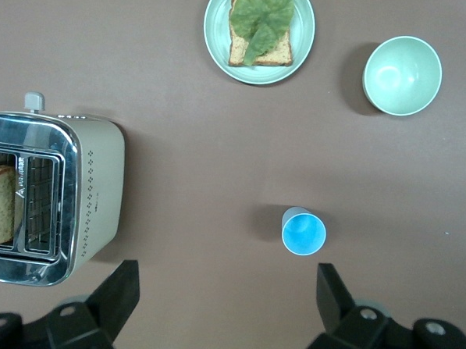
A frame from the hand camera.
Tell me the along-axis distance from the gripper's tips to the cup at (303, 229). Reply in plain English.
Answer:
420 mm forward.
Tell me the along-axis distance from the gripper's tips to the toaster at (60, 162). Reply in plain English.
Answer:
254 mm forward.
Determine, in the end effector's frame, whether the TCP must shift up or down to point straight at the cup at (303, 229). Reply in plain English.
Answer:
It's down in the gripper's frame.
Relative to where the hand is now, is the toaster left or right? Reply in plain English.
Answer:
The answer is left.
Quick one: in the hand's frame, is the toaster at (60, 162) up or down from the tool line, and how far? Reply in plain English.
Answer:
It's 44 mm up in the gripper's frame.
